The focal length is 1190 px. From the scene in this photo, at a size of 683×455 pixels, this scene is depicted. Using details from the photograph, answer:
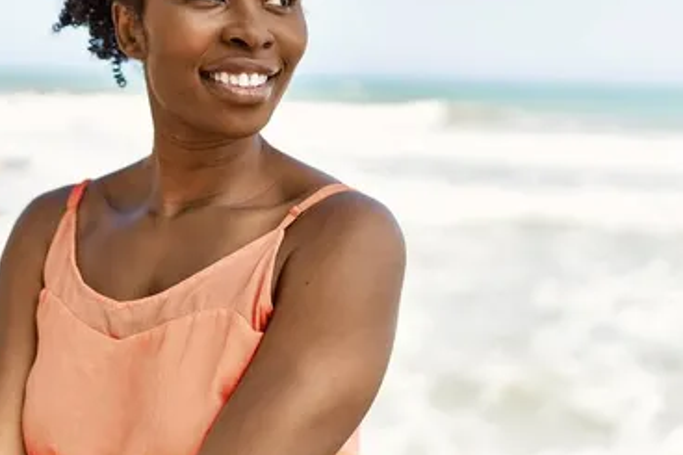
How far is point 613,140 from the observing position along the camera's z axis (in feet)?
55.7

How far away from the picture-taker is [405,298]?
6.75 meters

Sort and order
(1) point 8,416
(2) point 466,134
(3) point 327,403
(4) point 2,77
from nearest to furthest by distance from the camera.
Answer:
(3) point 327,403 < (1) point 8,416 < (2) point 466,134 < (4) point 2,77

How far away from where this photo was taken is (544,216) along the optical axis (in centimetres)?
1088

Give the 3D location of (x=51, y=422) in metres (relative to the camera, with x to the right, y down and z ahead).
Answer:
(-0.30, 0.20, 1.24)

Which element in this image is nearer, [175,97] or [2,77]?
[175,97]

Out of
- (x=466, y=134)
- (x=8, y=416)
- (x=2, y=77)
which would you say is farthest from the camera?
(x=2, y=77)

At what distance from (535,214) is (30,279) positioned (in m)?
9.86

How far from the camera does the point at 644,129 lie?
1835cm

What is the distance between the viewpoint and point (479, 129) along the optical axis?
18.2 metres

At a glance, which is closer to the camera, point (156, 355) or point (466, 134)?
point (156, 355)

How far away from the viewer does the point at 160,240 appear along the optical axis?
1.25 m

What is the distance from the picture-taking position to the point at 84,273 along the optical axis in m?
1.28

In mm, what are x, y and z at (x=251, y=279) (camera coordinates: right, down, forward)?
(-87, 50, 1147)

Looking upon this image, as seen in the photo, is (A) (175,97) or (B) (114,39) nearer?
(A) (175,97)

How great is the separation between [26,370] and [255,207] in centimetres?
33

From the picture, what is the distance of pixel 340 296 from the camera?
1103 millimetres

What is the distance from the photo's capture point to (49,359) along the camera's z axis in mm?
1252

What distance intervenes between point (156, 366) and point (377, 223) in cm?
25

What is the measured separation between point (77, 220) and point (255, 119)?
0.97 ft

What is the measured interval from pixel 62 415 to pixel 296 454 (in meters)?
0.28

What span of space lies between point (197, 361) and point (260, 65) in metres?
0.29

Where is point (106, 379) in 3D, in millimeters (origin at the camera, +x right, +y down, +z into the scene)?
(-235, 152, 1184)
